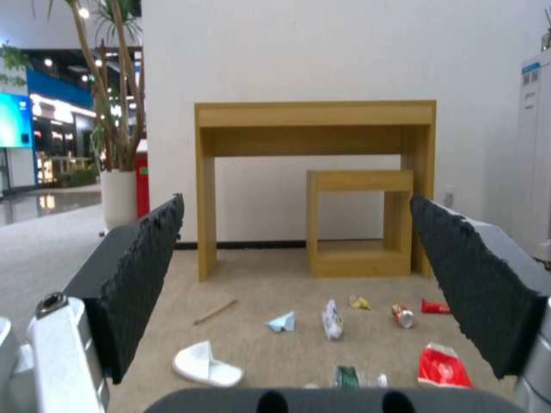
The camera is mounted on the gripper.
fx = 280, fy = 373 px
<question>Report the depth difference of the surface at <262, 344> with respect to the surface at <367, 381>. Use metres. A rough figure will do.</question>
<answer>0.2 metres</answer>
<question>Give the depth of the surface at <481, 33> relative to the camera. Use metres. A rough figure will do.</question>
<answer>2.0 metres</answer>
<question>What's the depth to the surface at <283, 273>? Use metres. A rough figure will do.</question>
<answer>1.6 metres</answer>
